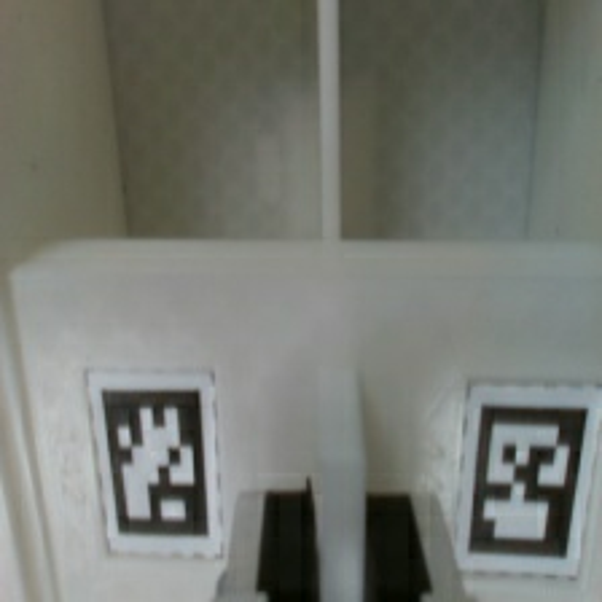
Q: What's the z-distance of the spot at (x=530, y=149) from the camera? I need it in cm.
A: 12.7cm
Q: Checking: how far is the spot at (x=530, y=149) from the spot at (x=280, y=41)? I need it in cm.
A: 7.6cm
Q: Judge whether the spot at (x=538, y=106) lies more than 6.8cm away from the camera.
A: Yes
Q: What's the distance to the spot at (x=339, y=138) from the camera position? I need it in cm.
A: 12.7cm
